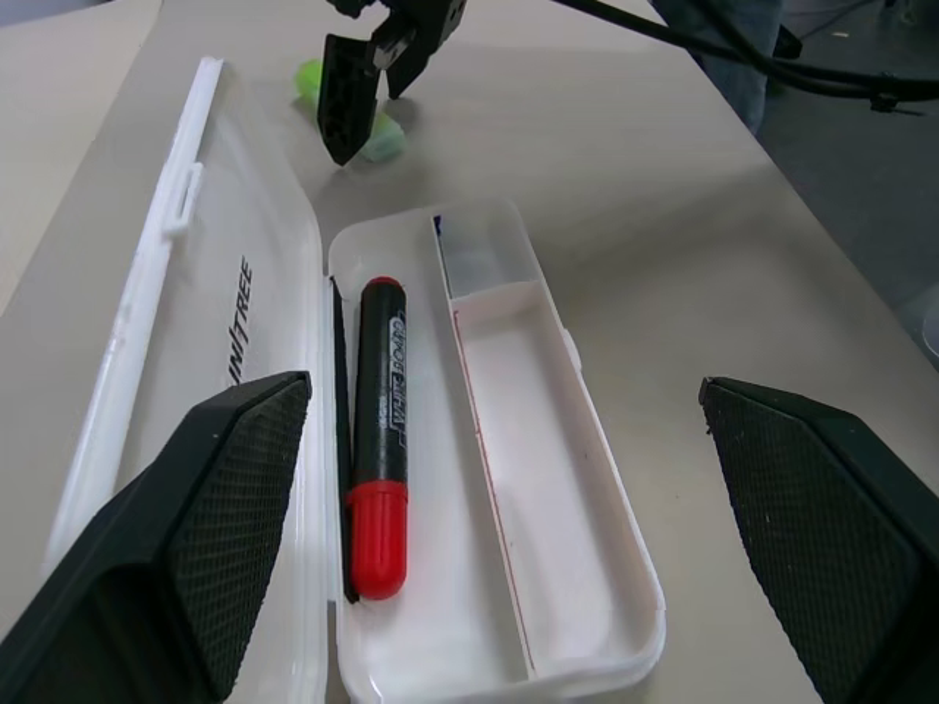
To fit around the red marker, the fingers should spread 14 mm.
